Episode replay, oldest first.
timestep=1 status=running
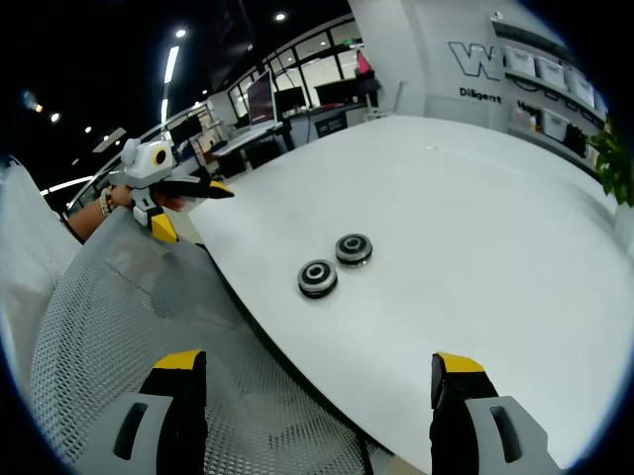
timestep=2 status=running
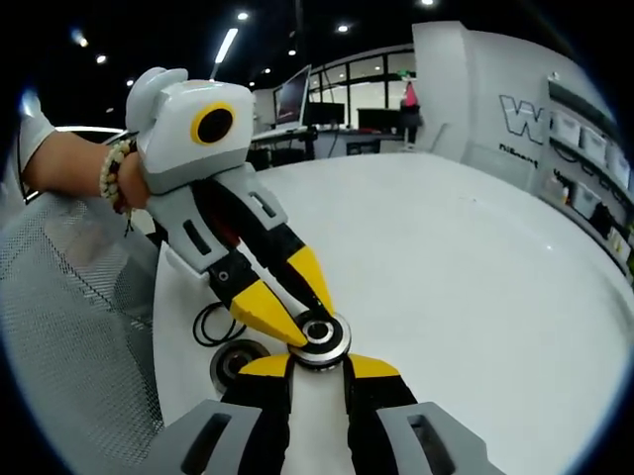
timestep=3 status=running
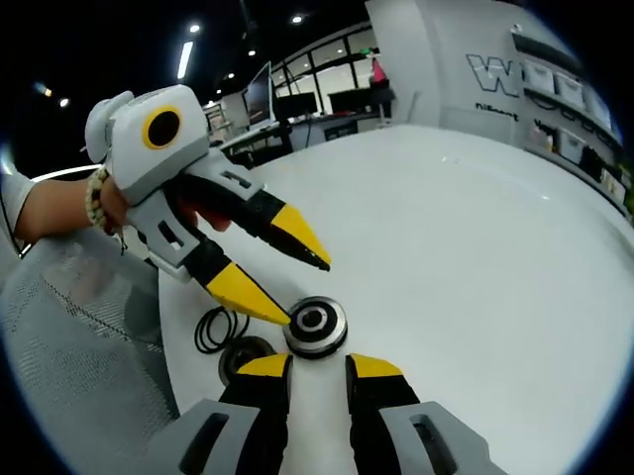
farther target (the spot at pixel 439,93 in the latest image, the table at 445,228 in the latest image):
The spot at pixel 439,93 in the latest image
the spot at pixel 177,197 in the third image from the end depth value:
27.2 centimetres
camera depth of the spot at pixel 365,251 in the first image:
23.3 centimetres
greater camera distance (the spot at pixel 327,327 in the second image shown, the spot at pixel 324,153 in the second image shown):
The spot at pixel 324,153 in the second image shown
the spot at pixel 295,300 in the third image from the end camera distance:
23.0 centimetres
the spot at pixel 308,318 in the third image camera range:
12.9 centimetres
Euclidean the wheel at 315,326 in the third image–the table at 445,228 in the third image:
17.9 centimetres
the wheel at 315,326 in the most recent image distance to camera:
12.4 centimetres
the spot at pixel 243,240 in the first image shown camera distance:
37.1 centimetres
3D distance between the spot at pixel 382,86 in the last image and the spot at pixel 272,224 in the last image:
247.4 centimetres
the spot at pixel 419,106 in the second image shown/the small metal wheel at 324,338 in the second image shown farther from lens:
The spot at pixel 419,106 in the second image shown
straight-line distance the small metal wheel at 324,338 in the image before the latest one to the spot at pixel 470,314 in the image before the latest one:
13.4 centimetres
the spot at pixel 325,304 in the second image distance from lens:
12.9 centimetres
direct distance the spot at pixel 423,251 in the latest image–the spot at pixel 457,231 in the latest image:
5.9 centimetres
